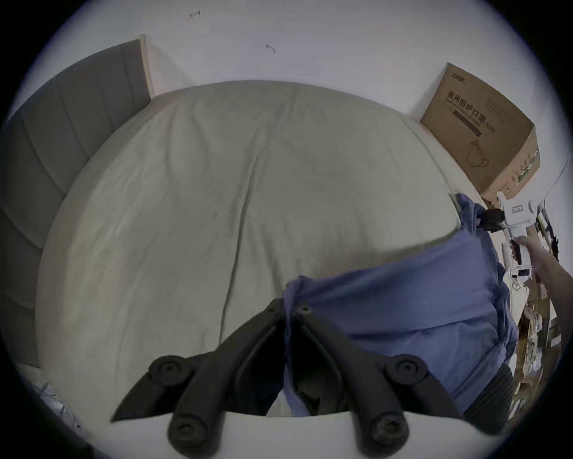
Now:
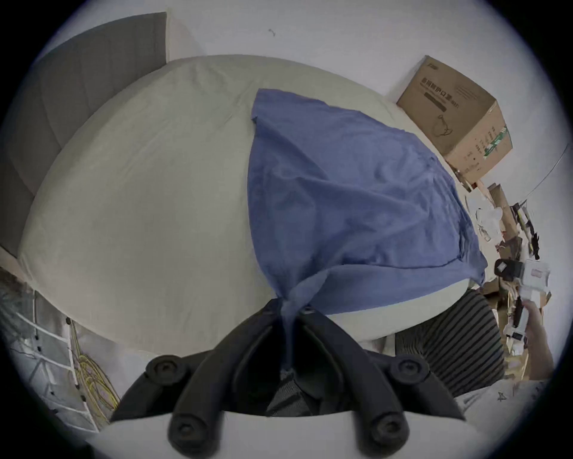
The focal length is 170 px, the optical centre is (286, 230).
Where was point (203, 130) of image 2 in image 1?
[188, 336]
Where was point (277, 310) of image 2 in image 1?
on the gripper
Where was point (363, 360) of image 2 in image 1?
on the gripper
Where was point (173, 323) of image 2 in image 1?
out of view
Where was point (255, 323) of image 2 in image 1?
on the gripper
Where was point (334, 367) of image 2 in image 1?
on the gripper
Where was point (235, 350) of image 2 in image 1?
on the gripper
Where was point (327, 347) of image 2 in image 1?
on the gripper
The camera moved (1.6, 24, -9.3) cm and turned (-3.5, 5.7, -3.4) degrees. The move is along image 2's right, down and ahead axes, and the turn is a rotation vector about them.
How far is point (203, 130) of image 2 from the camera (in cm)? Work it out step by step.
Same point in image 1: (188, 336)
Lens distortion: too large to triangulate
Depth ~ 21.2 cm
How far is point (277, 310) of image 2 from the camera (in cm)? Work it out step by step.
Same point in image 1: it moves with the camera, so can't triangulate
Depth ~ 8.9 cm
